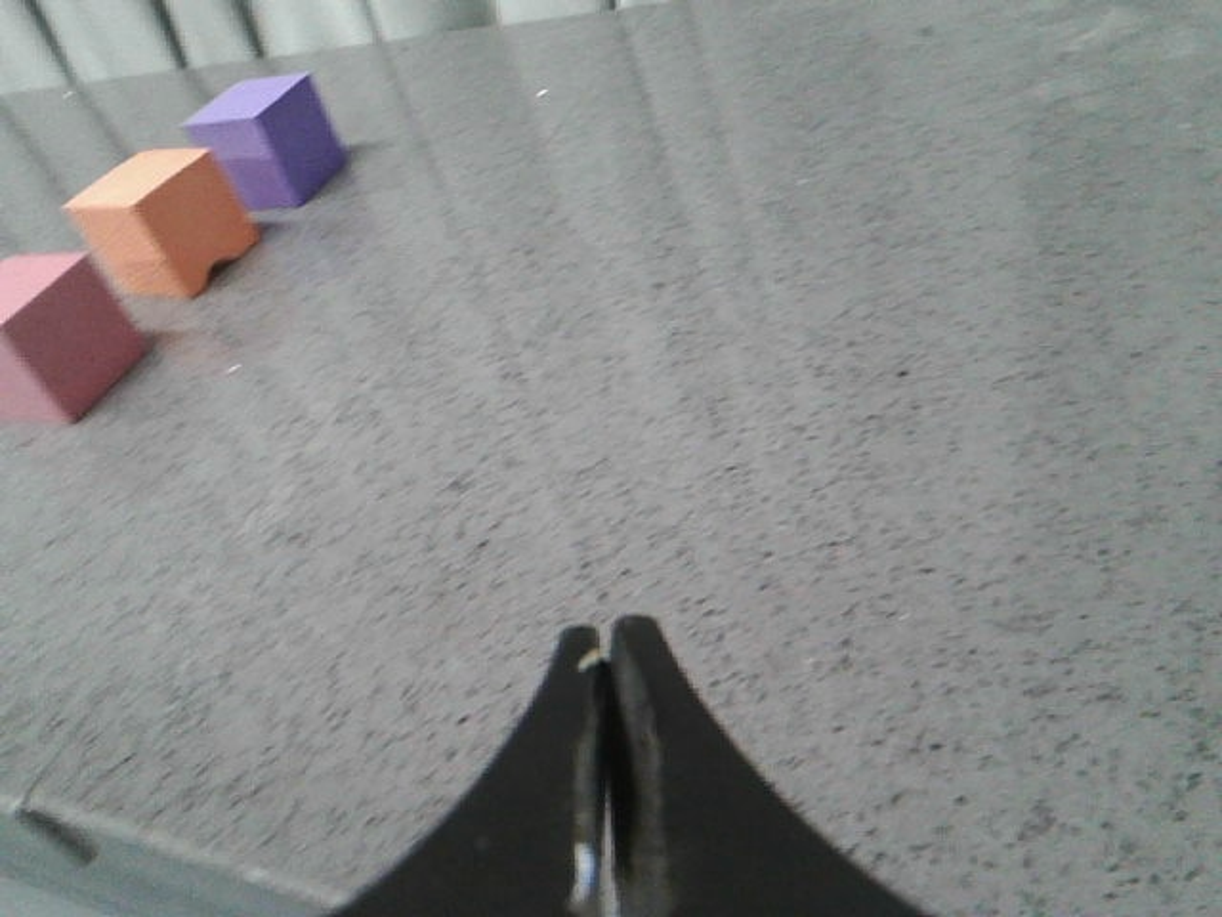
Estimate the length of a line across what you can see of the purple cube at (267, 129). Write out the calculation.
True span ~ 8.1 cm
Opposite edges: (234, 86), (315, 193)
Apparent span = sqrt((315 - 234)**2 + (193 - 86)**2) = 134 px
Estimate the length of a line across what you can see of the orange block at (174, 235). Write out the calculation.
True span ~ 8.1 cm
Opposite edges: (125, 163), (206, 283)
Apparent span = sqrt((206 - 125)**2 + (283 - 163)**2) = 145 px
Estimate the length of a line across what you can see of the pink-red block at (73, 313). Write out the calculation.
True span ~ 8.0 cm
Opposite edges: (73, 253), (73, 419)
Apparent span = 419 - 253 = 166 px
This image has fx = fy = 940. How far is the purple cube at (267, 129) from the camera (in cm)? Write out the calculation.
Depth = focal length * true span / apparent span = 940 * 8.1 / 134 = 56.8 cm
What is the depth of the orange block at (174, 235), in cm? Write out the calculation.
Depth = focal length * true span / apparent span = 940 * 8.1 / 145 = 52.5 cm
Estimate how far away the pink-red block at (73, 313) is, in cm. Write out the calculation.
Depth = focal length * true span / apparent span = 940 * 8.0 / 166 = 45.3 cm
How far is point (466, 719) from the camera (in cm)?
27.9
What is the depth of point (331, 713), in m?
0.292
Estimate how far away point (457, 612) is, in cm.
31.0
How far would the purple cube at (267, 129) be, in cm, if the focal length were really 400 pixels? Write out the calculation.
Depth = focal length * true span / apparent span = 400 * 8.1 / 134 = 24.2 cm
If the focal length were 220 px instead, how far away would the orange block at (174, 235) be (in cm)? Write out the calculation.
Depth = focal length * true span / apparent span = 220 * 8.1 / 145 = 12.3 cm
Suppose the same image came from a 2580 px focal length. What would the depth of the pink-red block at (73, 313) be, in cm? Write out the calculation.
Depth = focal length * true span / apparent span = 2580 * 8.0 / 166 = 124.3 cm
